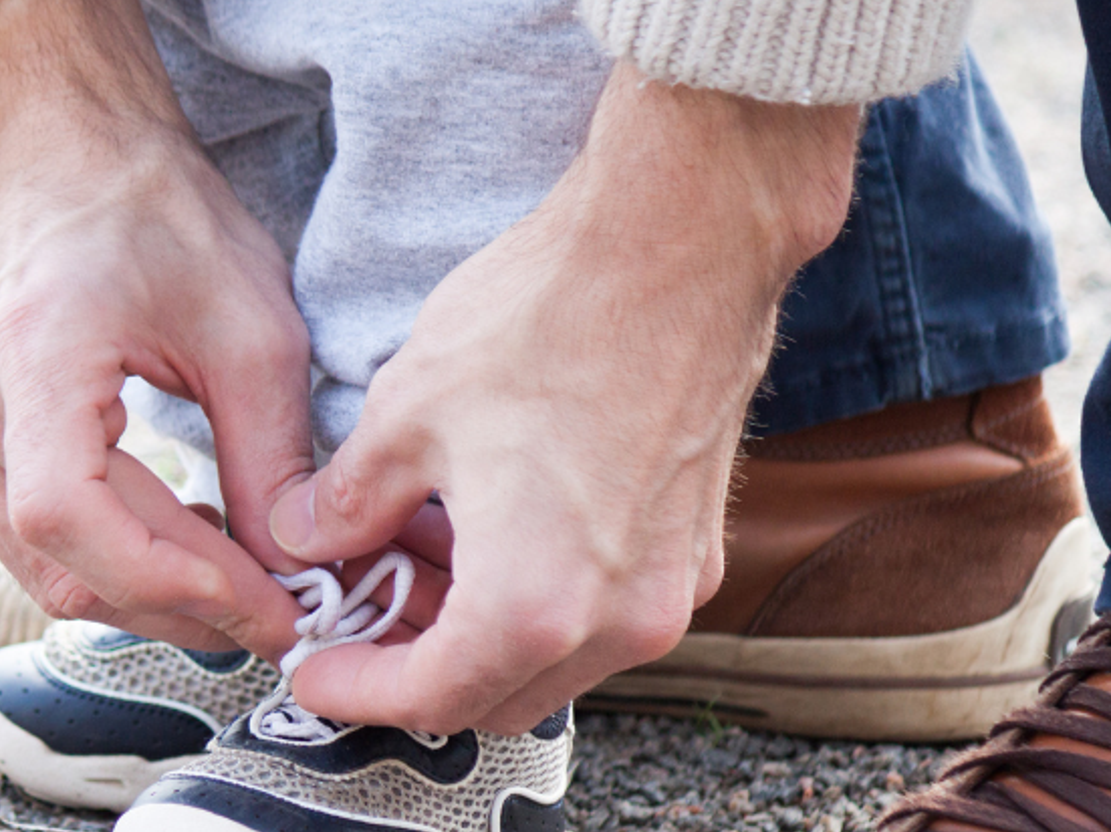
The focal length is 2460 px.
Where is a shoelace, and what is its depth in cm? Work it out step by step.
Position in the image: (325, 635)
Endpoints: (267, 738), (394, 550)
Span in pixels = sqrt((394 - 267)^2 + (738 - 550)^2) = 227 px
True span: about 5.9 cm
Distance from the camera = focal length * true span / span in pixels = 2460 * 5.9 / 227 = 63.9 cm
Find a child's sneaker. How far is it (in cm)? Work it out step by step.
Position in the image: (359, 820)
Endpoints: (130, 812), (565, 828)
Span in pixels = sqrt((565 - 130)^2 + (828 - 812)^2) = 435 px
True span: about 11.3 cm
Distance from the camera = focal length * true span / span in pixels = 2460 * 11.3 / 435 = 63.9 cm
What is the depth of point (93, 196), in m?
0.655
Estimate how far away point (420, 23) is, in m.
0.658
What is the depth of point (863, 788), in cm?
81.1
